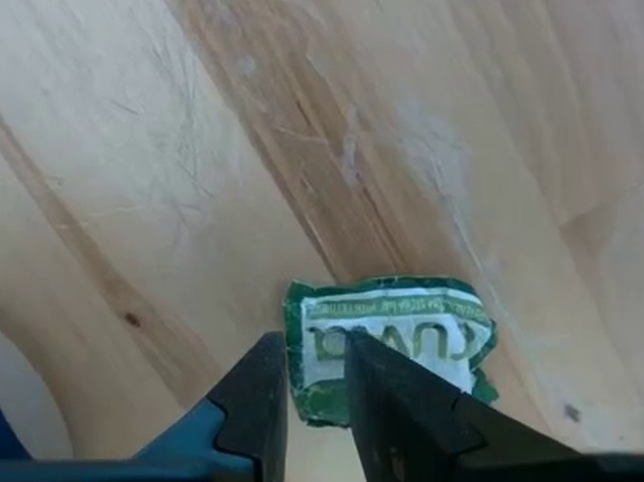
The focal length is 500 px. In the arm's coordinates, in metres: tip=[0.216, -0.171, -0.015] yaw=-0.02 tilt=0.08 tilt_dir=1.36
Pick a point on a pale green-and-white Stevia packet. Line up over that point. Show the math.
Pale green-and-white Stevia packet: pixel (421, 313)
Spot straight below the gripper: (311, 347)
Error right in the picture ≈ 0.022 m
Error up in the picture ≈ 0.009 m
Picture right, in the arm's axes = (cos(yaw), sin(yaw)) = (cos(-0.02), sin(-0.02)) = (1.000, -0.020)
Picture up, in the arm's axes = (-sin(yaw), cos(yaw)) = (0.020, 1.000)
Move = error right × picture right + error up × picture up = 0.022 × (1.000, -0.020) + 0.009 × (0.020, 1.000) = (0.022, 0.009) m
Goal = tip + move = (0.216, -0.171) + (0.022, 0.009) = (0.238, -0.162) m
Length of the move = √(0.022² + 0.009²) = 0.024 m
Lined up already (within 0.02 m)? 0.024 ≥ 0.02, so no
